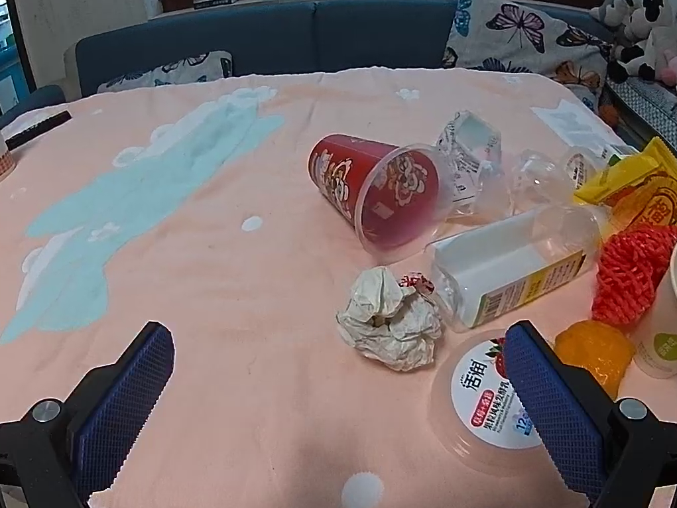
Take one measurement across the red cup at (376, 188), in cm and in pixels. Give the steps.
Actual size ≈ 8.3 cm
Opposite edges: (342, 215), (432, 146)
Size in pixels = √((432 - 342)² + (215 - 146)²) = 113 px
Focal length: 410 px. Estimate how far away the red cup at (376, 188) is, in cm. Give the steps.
Depth = focal length × actual size / size in pixels = 410 × 8.3 / 113 = 30.1 cm
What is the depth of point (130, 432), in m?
0.076
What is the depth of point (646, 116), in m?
1.001
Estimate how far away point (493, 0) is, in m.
1.162
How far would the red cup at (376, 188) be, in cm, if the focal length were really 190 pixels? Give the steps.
Depth = focal length × actual size / size in pixels = 190 × 8.3 / 113 = 14.0 cm
